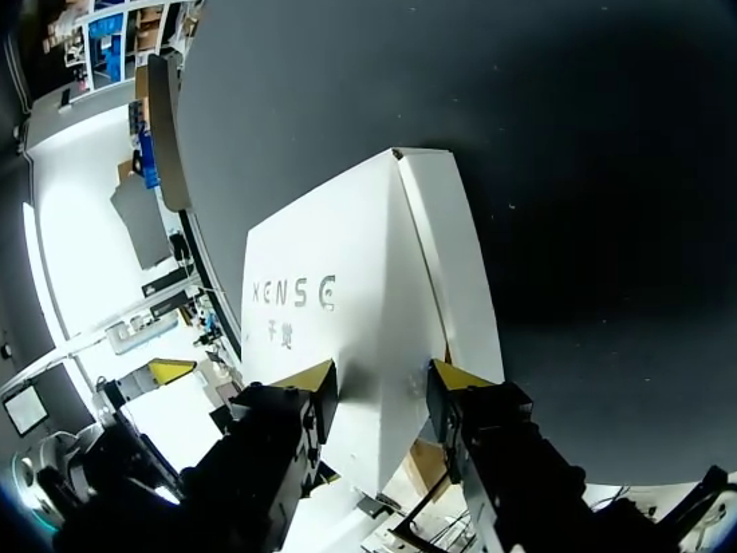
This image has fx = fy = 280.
**Estimate the camera's range to the spot at pixel column 500, row 60.**
83mm

**Which one is less deep in the scene, the spot at pixel column 251, row 121 or the spot at pixel column 243, row 170?**
the spot at pixel column 251, row 121

**Checking: how far is the spot at pixel column 461, row 123 from my camera right now?**
111mm

**Check if the spot at pixel column 397, row 98 is closer to camera than the spot at pixel column 200, row 392. Answer yes or no.**
yes

